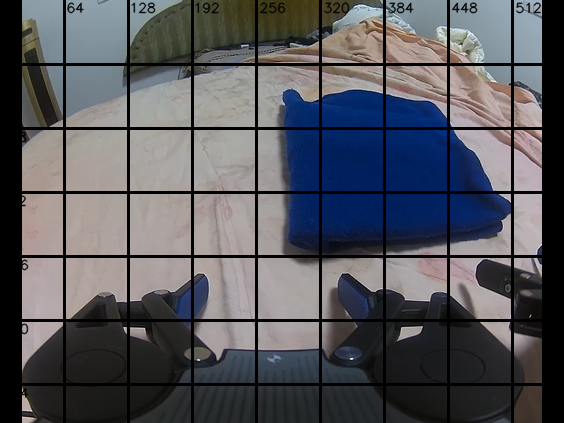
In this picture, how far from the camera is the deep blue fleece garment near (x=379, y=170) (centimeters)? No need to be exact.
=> 21 cm
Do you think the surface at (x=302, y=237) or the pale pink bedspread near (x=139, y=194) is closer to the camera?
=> The surface at (x=302, y=237)
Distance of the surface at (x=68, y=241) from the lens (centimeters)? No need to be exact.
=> 19 cm
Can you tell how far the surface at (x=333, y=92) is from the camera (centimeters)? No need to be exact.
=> 42 cm
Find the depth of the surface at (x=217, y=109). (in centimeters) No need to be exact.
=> 39 cm
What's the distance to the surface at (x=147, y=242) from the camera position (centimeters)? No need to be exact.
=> 19 cm
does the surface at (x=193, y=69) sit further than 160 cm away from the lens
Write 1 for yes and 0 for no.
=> 0
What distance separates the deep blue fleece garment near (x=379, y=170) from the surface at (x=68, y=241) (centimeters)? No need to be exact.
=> 31 cm
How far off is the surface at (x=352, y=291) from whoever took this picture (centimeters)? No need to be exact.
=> 12 cm
